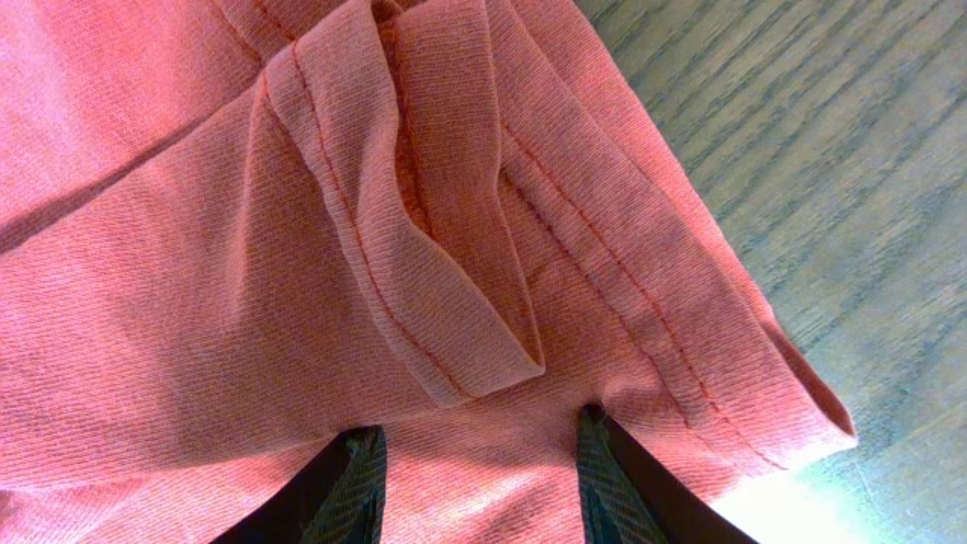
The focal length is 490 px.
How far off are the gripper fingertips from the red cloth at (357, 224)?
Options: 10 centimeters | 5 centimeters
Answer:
5 centimeters
